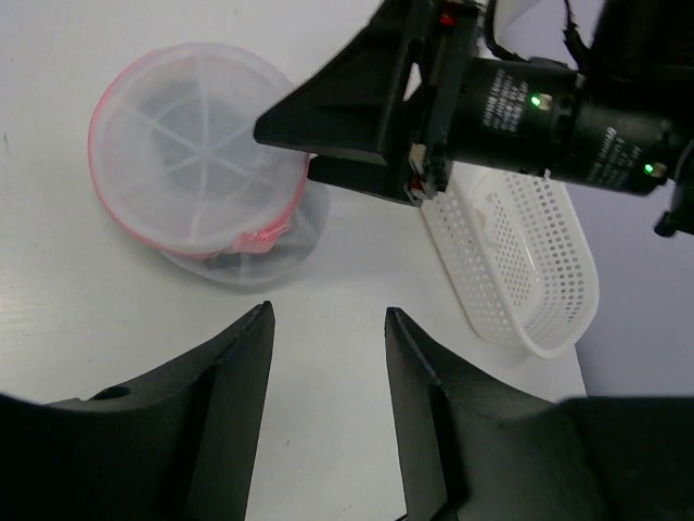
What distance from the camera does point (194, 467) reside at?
0.246 feet

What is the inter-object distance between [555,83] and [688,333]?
0.611m

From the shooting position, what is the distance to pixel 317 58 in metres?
0.502

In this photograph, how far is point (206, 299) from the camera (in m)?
0.368

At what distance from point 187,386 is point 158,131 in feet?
0.849

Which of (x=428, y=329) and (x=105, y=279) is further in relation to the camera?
(x=428, y=329)

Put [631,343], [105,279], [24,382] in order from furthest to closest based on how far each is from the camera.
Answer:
[631,343], [105,279], [24,382]

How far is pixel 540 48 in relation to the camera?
2.483 feet

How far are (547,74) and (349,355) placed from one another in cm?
31.5

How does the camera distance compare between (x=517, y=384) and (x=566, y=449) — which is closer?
(x=566, y=449)

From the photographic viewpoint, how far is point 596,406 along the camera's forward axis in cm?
3.3

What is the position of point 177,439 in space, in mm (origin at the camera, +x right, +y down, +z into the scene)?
(-27, 28, 67)

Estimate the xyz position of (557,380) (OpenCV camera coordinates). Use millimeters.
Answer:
(332, 183, 659)

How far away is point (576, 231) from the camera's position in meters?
0.623

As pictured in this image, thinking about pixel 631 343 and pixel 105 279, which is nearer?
pixel 105 279

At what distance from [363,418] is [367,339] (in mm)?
81

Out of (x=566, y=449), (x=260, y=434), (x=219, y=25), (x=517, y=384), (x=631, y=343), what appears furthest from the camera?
(x=631, y=343)

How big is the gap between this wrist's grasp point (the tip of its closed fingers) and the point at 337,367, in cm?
29.4

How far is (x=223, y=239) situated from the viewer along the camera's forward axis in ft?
0.929

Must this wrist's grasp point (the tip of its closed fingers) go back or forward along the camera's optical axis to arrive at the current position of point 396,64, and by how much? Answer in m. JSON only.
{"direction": "forward", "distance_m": 0.044}

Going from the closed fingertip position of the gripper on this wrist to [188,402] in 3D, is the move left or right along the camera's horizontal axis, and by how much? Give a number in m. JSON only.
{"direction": "left", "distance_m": 0.021}

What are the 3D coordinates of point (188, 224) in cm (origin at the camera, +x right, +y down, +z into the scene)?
(-10.6, -2.6, 28.6)

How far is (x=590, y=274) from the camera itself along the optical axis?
62.0 centimetres

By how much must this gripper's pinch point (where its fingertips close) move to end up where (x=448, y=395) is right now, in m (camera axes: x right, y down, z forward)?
(0.024, 0.005, -0.075)

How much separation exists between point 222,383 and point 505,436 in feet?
0.209

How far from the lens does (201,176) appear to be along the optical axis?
11.48 inches

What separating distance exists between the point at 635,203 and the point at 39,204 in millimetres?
766
